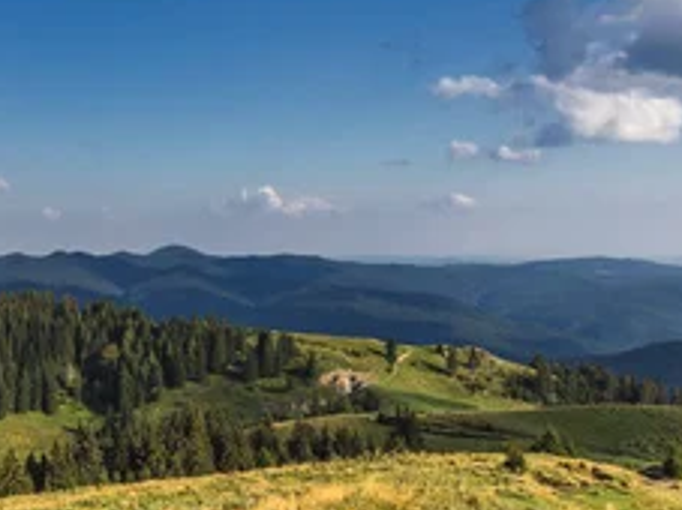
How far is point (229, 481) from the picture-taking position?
102ft

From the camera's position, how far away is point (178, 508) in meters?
20.2

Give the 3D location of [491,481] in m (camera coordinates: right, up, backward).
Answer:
(4.64, -7.68, -26.87)

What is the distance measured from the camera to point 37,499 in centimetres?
3152

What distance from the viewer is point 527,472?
3049 cm

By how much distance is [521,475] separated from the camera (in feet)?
97.8

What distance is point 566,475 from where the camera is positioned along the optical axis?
30374 mm

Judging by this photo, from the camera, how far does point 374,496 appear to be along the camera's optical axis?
61.7ft

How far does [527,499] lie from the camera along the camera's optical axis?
22.9m

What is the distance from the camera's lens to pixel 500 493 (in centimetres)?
2321
